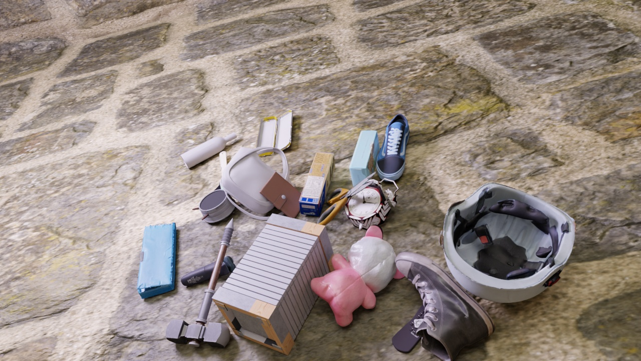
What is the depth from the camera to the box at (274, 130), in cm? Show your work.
Edge pixels: (285, 112), (285, 148)
Actual span parallel to the image plane ≈ 12.5 cm
Span in the image = 148 − 112 = 36 px
Focal length ≈ 460 px
Depth = focal length × actual span / span in the image = 460 × 12.5 / 36 = 159.7 cm
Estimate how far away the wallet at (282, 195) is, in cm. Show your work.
Edge pixels: (266, 184), (299, 211)
Actual span parallel to the image plane ≈ 12.0 cm
Span in the image = √((299 − 266)² + (211 − 184)²) = 43 px
Depth = focal length × actual span / span in the image = 460 × 12.0 / 43 = 128.4 cm
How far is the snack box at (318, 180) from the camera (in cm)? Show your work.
Edge pixels: (328, 152), (307, 215)
Actual span parallel to the image plane ≈ 18.7 cm
Span in the image = √((328 − 307)² + (215 − 152)²) = 66 px
Depth = focal length × actual span / span in the image = 460 × 18.7 / 66 = 130.3 cm
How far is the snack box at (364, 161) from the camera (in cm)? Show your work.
Edge pixels: (368, 130), (354, 186)
Actual span parallel to the image plane ≈ 16.5 cm
Span in the image = √((368 − 354)² + (186 − 130)²) = 58 px
Depth = focal length × actual span / span in the image = 460 × 16.5 / 58 = 130.9 cm
